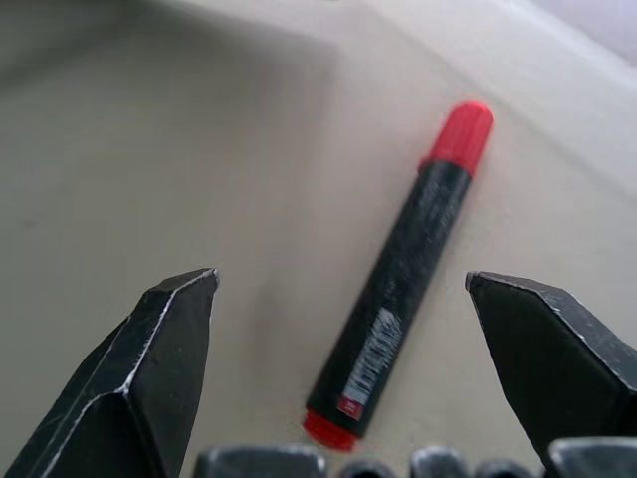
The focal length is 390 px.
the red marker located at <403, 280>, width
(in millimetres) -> 19 mm.
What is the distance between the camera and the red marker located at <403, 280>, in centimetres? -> 12.9 cm.
